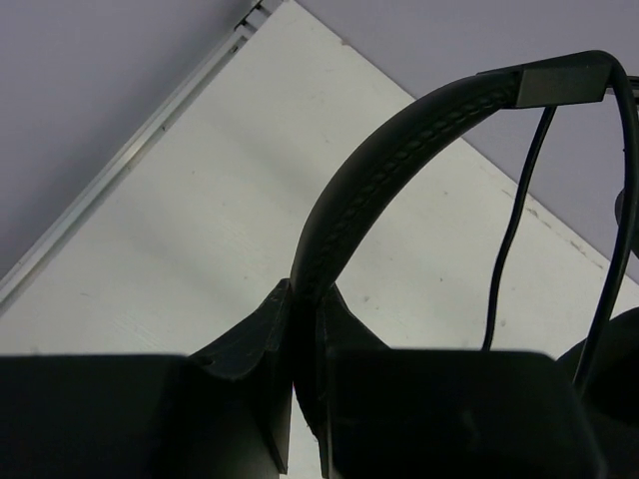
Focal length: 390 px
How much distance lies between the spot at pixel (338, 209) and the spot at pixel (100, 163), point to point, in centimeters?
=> 44.4 cm
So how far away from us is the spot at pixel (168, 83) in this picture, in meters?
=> 0.468 m
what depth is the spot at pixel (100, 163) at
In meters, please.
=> 0.448 m
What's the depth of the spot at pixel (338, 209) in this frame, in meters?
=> 0.100 m
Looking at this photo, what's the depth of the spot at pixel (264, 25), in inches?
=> 19.1 in
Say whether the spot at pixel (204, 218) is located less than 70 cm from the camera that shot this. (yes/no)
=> yes
